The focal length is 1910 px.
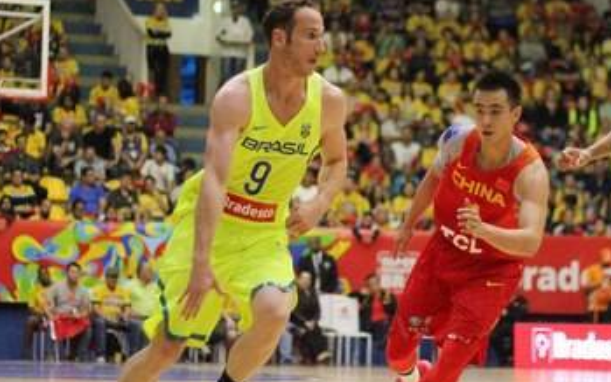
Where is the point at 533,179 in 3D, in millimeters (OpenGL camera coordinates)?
(1136, 56, -9482)

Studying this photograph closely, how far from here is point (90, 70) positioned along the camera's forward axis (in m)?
29.4

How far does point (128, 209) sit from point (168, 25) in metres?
5.82

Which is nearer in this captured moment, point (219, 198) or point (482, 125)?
point (219, 198)

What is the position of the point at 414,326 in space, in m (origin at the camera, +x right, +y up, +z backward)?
(0.55, -0.69, -9.64)

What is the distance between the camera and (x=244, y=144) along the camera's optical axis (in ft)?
27.1

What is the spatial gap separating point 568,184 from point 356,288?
14.9ft

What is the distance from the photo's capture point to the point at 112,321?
23.5m

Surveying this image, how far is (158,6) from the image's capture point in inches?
1156

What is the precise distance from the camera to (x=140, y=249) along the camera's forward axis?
23832 millimetres

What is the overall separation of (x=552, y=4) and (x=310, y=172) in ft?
31.3

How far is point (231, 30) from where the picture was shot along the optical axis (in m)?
30.1

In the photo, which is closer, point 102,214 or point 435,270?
point 435,270

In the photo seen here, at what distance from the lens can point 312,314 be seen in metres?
24.3

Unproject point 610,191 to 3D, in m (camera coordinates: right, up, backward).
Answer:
(4.57, -0.02, -28.47)

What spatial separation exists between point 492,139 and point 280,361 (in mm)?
14690

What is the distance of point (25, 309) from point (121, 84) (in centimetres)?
491

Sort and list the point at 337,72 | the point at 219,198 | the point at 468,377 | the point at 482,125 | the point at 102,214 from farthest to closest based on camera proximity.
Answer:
the point at 337,72
the point at 102,214
the point at 468,377
the point at 482,125
the point at 219,198

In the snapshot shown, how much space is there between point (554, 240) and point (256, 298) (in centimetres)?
1841

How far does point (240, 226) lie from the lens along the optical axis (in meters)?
8.23

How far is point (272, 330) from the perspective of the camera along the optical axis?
26.3 ft

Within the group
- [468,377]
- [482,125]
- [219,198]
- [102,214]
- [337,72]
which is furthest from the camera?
[337,72]

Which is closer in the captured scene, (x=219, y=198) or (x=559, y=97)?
(x=219, y=198)
